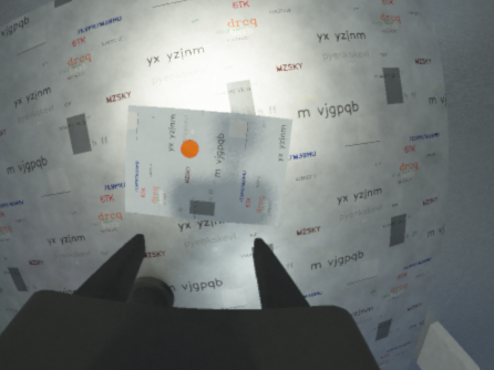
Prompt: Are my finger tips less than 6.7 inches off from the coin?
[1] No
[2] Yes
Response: 1

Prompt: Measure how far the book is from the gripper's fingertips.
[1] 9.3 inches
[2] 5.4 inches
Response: 1

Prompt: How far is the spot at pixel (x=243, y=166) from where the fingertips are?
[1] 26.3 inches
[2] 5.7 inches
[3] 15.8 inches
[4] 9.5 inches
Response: 4

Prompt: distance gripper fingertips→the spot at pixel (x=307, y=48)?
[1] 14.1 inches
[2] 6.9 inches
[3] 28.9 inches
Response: 1

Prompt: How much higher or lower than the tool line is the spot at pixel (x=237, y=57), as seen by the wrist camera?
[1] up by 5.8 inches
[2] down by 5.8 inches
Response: 1

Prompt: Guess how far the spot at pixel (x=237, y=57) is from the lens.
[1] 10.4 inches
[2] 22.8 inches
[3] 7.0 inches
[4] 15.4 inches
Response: 4

